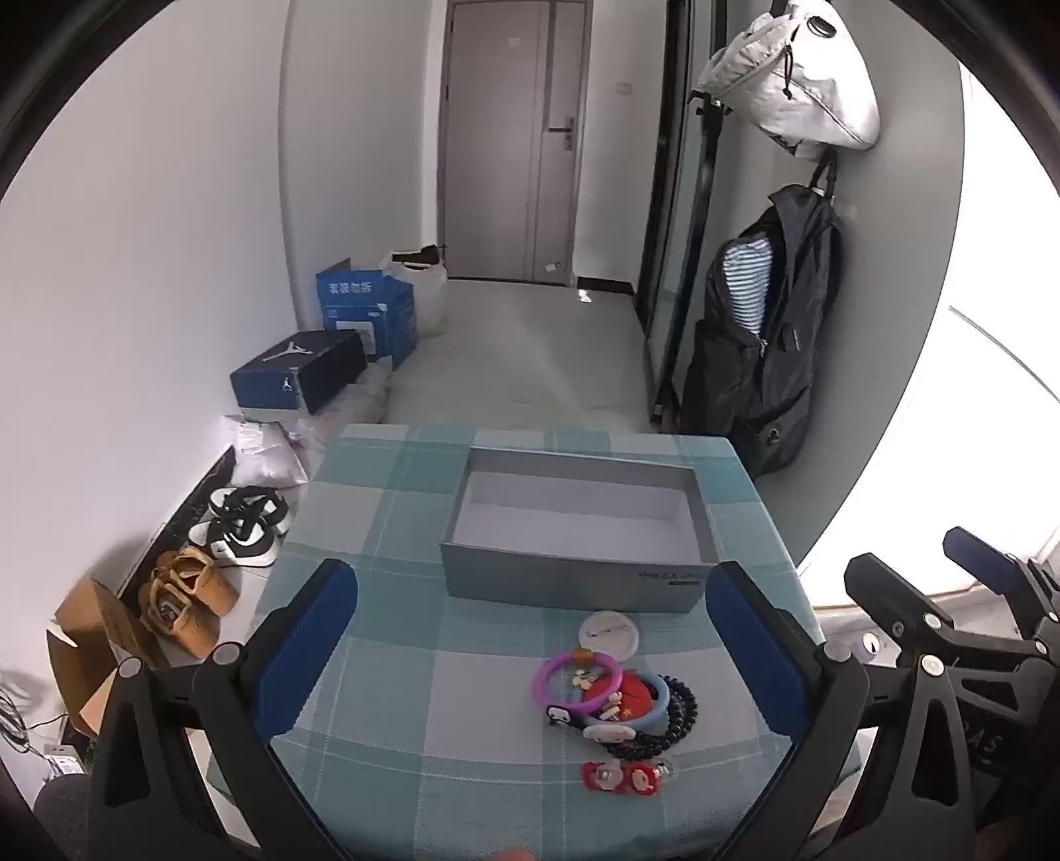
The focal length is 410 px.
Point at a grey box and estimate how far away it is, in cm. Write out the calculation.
Pixel: (542, 530)
Endpoints: (574, 609), (588, 456)
Size in the image = √((588 - 574)² + (609 - 456)²) = 154 px
Actual size ≈ 11.6 cm
Distance from the camera = focal length · actual size / size in the image = 410 · 11.6 / 154 = 30.9 cm
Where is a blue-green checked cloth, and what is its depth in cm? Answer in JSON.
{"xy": [406, 769], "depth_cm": 17.7}
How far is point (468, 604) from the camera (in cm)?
27.5
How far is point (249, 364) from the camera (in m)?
0.913
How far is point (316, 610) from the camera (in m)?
0.080
